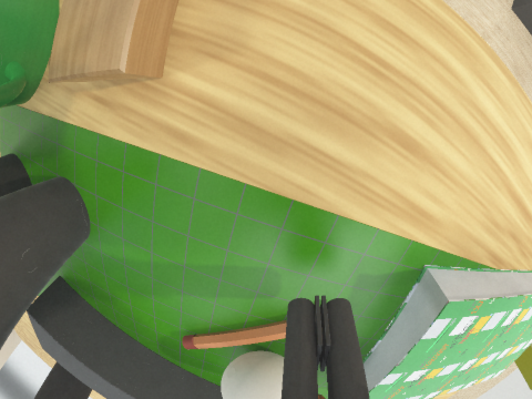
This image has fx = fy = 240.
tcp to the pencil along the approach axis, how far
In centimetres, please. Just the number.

1.3

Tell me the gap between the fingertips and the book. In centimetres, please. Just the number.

8.4

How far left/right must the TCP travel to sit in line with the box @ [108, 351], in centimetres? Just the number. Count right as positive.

-15.9

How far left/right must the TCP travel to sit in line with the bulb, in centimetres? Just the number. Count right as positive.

-3.2

